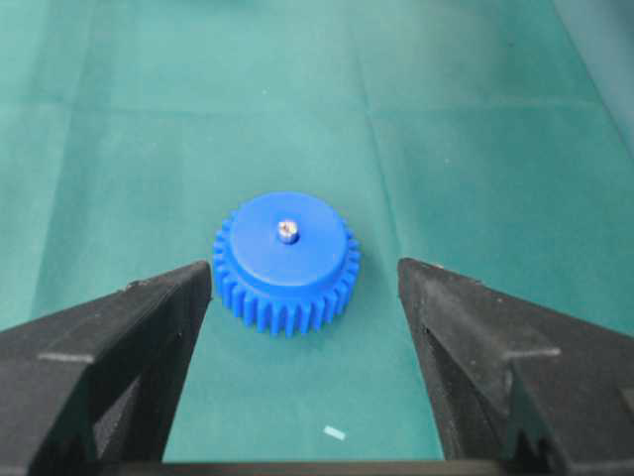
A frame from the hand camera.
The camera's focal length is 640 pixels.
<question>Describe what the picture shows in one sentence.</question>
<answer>A blue gear-like piece with a small metallic pin at its center sits on a creased green cloth, with two dark gripper fingers reaching in from the bottom of the view.</answer>
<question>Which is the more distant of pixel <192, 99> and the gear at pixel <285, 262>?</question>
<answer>Pixel <192, 99></answer>
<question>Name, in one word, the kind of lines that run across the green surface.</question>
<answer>Creases</answer>
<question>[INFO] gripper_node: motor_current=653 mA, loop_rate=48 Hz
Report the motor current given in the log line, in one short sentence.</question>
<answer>The motor current is 653 mA.</answer>
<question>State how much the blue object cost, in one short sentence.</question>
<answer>I can't tell its cost from the photo.</answer>
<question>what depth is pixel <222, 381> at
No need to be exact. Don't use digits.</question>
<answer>Fifteen inches</answer>
